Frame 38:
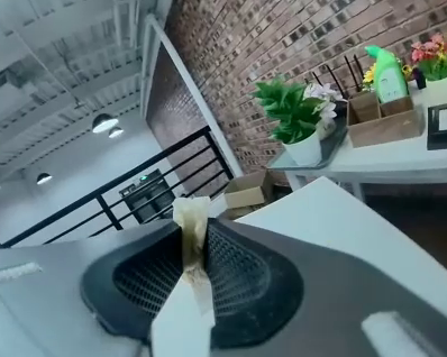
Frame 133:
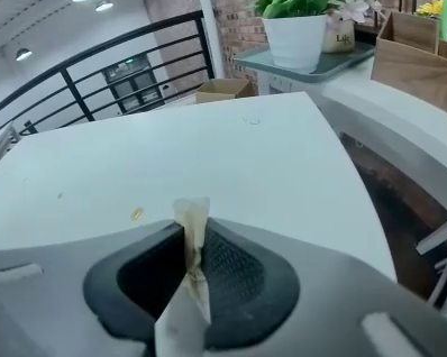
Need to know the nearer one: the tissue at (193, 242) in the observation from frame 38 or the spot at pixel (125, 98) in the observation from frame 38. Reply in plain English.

Of the tissue at (193, 242) in the observation from frame 38 and the spot at pixel (125, 98) in the observation from frame 38, nearest the camera position is the tissue at (193, 242) in the observation from frame 38.

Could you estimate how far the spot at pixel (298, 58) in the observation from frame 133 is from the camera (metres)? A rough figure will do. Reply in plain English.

Along the camera's viewing axis, the spot at pixel (298, 58) in the observation from frame 133 is 0.2 metres out.

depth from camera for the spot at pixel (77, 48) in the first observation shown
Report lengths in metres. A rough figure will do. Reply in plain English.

The z-distance from the camera to the spot at pixel (77, 48) in the first observation shown is 1.3 metres.

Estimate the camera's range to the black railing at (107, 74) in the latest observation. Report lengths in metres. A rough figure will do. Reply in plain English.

The black railing at (107, 74) in the latest observation appears at a camera distance of 4.2 metres.

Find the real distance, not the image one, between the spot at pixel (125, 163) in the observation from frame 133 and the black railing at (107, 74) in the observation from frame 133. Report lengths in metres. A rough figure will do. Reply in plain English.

distance from the spot at pixel (125, 163) in the observation from frame 133 to the black railing at (107, 74) in the observation from frame 133 is roughly 6.5 metres

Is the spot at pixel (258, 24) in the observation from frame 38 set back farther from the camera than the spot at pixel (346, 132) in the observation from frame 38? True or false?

True.

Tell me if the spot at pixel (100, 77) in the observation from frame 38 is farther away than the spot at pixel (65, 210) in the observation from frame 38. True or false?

True.

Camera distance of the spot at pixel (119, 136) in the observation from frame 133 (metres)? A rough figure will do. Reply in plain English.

Looking through the camera, the spot at pixel (119, 136) in the observation from frame 133 is about 0.2 metres away.

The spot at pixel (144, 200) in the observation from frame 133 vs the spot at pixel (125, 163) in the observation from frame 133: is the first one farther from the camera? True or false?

False.

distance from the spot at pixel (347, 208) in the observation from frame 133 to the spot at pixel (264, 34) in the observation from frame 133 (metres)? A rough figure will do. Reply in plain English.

The distance from the spot at pixel (347, 208) in the observation from frame 133 to the spot at pixel (264, 34) in the observation from frame 133 is 1.2 metres.

